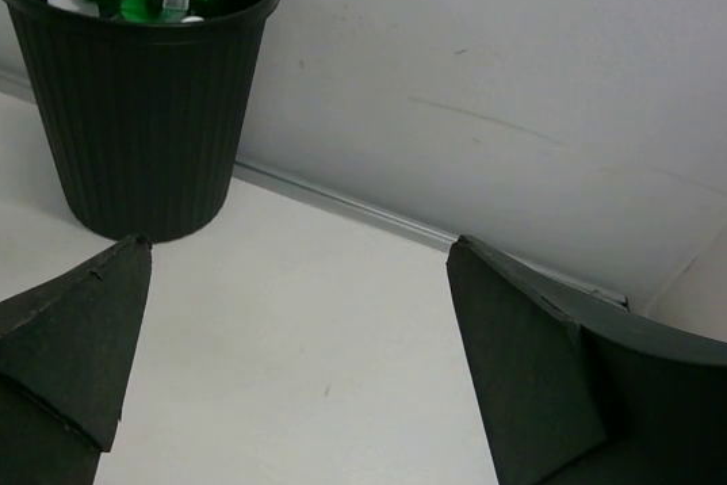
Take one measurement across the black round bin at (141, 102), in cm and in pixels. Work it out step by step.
True span ≈ 21.1 cm
Edges: (36, 102), (264, 21)
Span in the image = sqrt((264 - 36)^2 + (102 - 21)^2) = 242 px
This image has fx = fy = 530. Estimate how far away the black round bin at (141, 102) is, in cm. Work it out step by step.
Distance from the camera = focal length * true span / span in the image = 530 * 21.1 / 242 = 46.2 cm
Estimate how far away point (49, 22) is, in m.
0.371
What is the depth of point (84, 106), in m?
0.426
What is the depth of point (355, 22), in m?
0.579
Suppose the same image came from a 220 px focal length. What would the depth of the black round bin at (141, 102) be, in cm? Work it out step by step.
Distance from the camera = focal length * true span / span in the image = 220 * 21.1 / 242 = 19.2 cm
